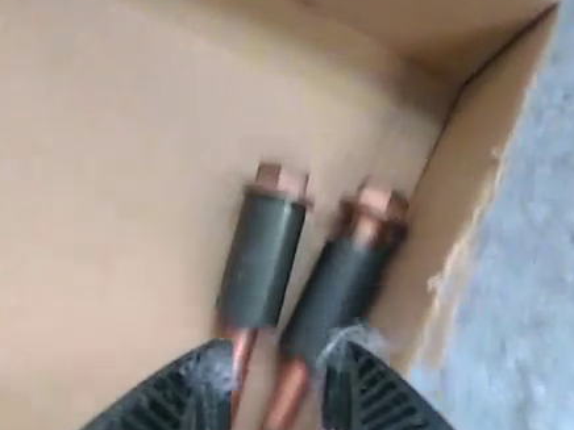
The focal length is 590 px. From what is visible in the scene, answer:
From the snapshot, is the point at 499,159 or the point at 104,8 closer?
the point at 499,159

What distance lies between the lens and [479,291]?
181 mm

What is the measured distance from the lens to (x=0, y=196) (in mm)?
168

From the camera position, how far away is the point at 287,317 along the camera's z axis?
172 mm

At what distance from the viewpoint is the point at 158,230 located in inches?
6.75

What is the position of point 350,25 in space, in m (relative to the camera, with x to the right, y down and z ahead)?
(0.019, -0.058, 0.185)

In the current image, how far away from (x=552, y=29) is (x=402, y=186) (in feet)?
0.196

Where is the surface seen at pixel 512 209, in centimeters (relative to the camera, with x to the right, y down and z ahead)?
(7.0, -0.2, 18.6)

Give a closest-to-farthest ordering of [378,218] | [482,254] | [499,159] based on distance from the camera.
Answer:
1. [499,159]
2. [378,218]
3. [482,254]

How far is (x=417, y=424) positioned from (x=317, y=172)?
97mm

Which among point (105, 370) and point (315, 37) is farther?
point (315, 37)

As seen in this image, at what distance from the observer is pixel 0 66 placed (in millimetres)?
172

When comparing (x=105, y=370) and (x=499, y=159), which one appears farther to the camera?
(x=105, y=370)

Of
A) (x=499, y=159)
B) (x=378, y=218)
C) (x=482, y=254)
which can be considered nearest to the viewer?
(x=499, y=159)

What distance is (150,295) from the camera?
0.554 ft

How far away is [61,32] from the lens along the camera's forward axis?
6.92 inches

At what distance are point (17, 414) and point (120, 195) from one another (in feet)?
0.215

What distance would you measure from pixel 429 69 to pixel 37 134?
0.390 feet

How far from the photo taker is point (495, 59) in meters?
0.168

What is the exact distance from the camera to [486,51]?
0.167 meters

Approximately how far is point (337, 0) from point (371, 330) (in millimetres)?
95

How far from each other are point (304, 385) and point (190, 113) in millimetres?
86

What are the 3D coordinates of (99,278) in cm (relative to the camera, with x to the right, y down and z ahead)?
(-5.3, 1.8, 16.8)
